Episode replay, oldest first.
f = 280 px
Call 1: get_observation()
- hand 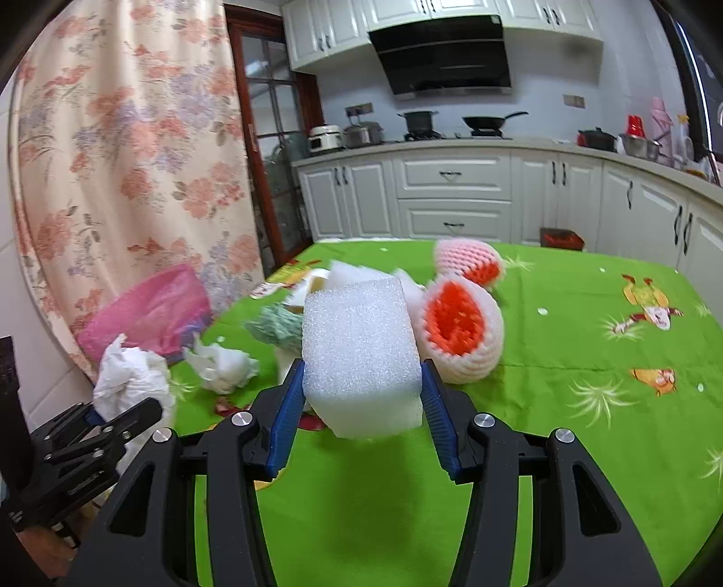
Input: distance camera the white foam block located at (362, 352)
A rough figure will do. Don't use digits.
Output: Twelve centimetres
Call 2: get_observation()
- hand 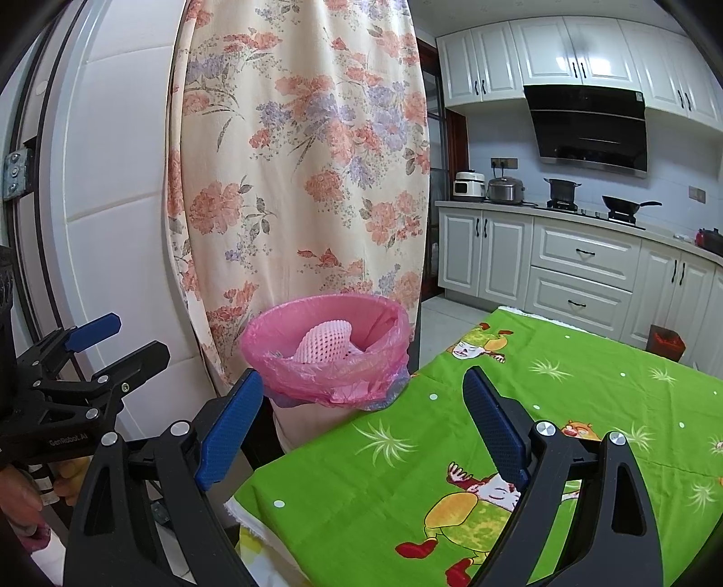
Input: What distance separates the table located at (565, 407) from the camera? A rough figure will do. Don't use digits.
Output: Twenty-eight centimetres
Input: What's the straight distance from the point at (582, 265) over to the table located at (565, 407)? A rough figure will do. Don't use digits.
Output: One hundred forty-seven centimetres
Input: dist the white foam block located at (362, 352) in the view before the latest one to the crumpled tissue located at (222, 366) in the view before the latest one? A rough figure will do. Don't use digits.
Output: Eighteen centimetres
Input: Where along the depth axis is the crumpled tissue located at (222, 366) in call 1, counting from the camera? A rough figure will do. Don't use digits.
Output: Twenty-three centimetres
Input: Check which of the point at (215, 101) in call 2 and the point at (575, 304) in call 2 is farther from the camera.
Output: The point at (575, 304) in call 2
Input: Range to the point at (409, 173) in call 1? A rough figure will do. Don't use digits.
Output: One hundred fifty-nine centimetres
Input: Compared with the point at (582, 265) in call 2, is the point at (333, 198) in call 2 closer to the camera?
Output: Yes
